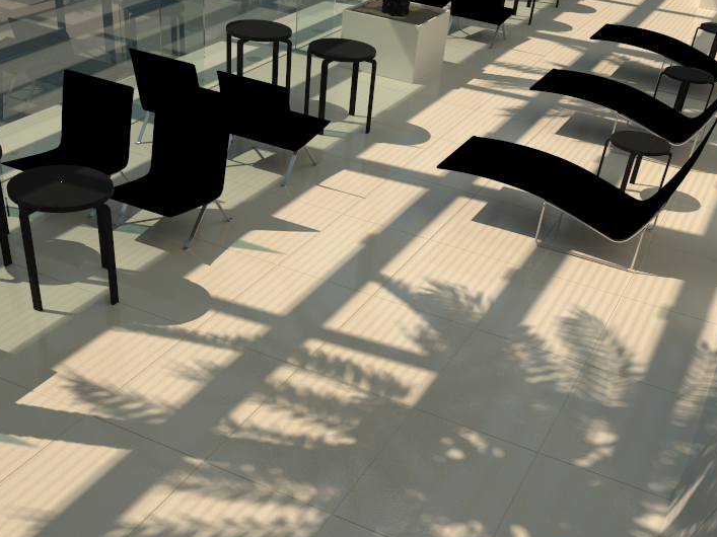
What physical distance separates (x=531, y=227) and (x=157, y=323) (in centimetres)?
357

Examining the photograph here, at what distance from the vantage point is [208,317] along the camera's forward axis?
6251 millimetres

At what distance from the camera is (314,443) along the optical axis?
513 centimetres

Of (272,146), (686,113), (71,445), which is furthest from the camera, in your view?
(686,113)

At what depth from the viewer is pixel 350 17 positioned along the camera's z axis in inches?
448

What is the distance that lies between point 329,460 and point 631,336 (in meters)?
2.74

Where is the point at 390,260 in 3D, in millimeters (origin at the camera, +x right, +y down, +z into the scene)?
(259, -51, 7257)

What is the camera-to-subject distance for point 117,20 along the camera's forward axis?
28.9ft

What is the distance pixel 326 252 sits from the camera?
7.28 metres

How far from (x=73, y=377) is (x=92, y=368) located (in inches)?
5.8

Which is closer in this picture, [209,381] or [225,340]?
[209,381]

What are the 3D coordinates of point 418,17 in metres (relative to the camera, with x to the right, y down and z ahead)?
(0.71, -2.95, 11.53)

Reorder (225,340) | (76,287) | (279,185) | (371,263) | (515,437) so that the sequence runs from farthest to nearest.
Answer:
(279,185) > (371,263) > (76,287) > (225,340) > (515,437)

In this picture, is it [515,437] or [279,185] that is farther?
[279,185]

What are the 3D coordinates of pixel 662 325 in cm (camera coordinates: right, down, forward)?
(229, 43, 675)

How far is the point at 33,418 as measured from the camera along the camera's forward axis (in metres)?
5.09

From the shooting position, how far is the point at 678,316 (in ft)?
22.6

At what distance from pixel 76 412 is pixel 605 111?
7937 mm

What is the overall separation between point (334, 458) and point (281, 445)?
323mm

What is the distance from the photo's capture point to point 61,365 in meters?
5.58

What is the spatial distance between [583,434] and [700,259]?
3002mm

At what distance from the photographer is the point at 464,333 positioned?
6379 millimetres
